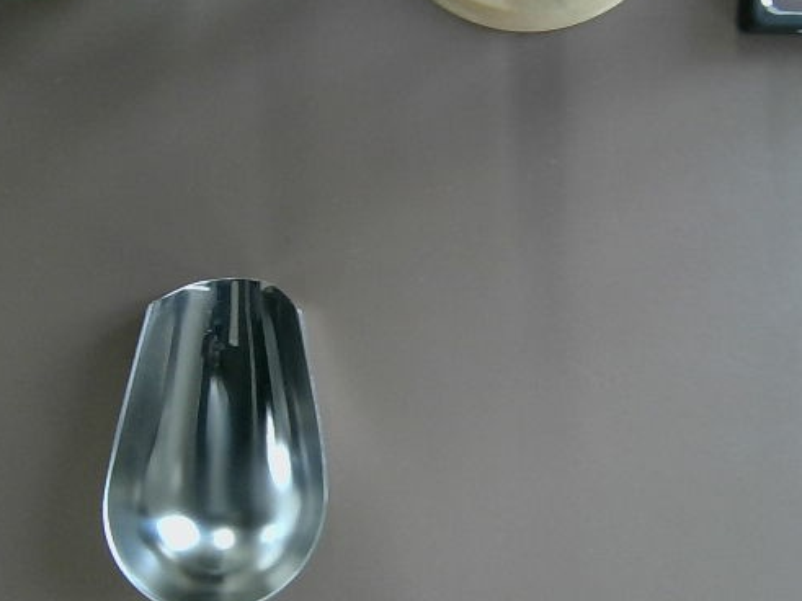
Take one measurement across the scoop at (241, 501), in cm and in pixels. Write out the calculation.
Physical span ~ 10.4 cm
Endpoints: (109, 474), (323, 519)
Apparent span = sqrt((323 - 109)**2 + (519 - 474)**2) = 219 px
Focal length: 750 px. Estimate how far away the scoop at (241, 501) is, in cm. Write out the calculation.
Depth = focal length * physical span / apparent span = 750 * 10.4 / 219 = 35.6 cm
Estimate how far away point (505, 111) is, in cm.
37.9
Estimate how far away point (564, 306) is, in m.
0.385
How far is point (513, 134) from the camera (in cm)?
38.0
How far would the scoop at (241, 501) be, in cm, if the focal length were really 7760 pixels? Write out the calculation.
Depth = focal length * physical span / apparent span = 7760 * 10.4 / 219 = 368.5 cm
